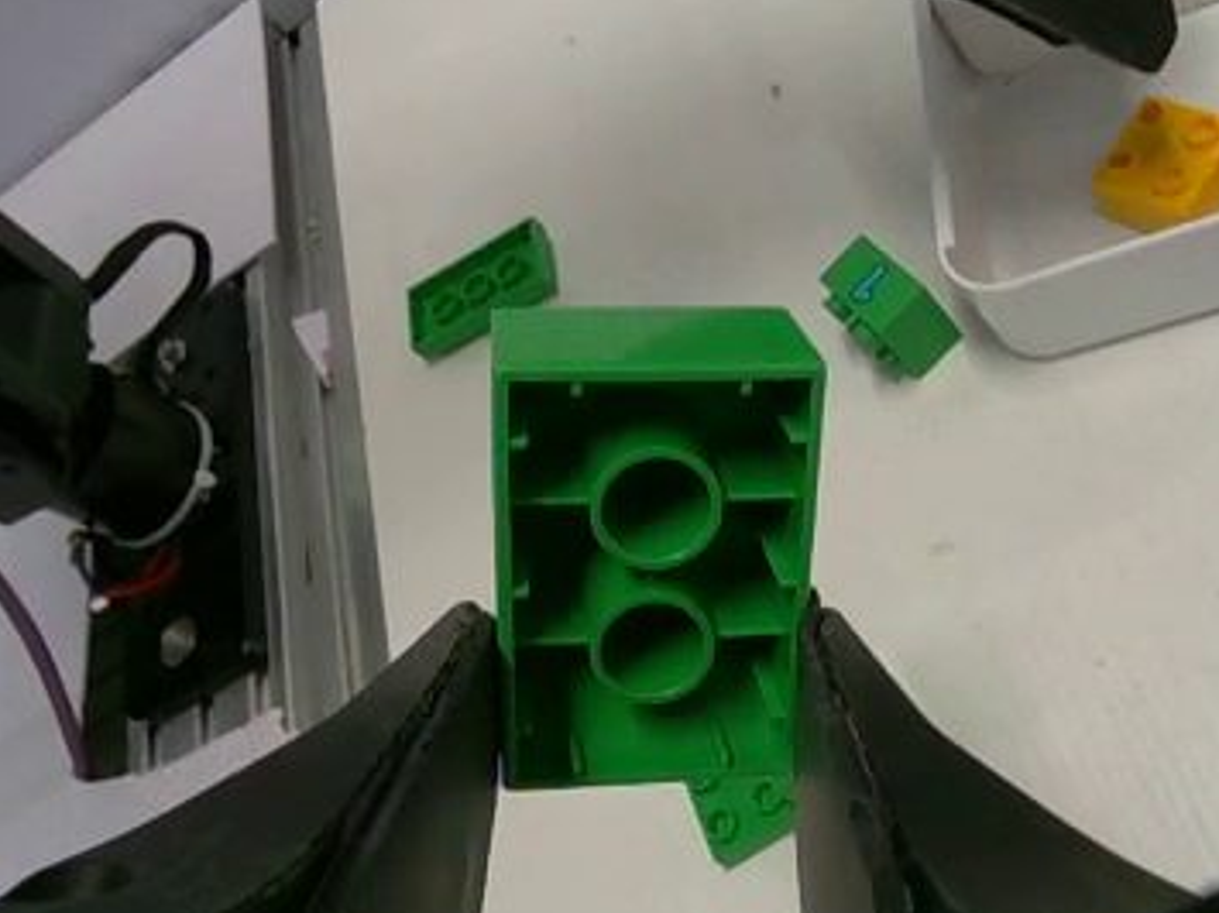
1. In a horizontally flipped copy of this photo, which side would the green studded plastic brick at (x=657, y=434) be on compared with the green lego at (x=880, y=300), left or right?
Right
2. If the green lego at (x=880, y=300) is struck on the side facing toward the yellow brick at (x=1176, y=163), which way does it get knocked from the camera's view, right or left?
Left
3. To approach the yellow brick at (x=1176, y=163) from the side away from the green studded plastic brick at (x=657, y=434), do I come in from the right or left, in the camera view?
Right
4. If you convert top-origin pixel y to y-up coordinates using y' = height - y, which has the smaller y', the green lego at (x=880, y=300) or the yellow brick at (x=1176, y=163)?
The green lego
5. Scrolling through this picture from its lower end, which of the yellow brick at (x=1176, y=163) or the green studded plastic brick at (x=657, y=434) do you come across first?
The green studded plastic brick
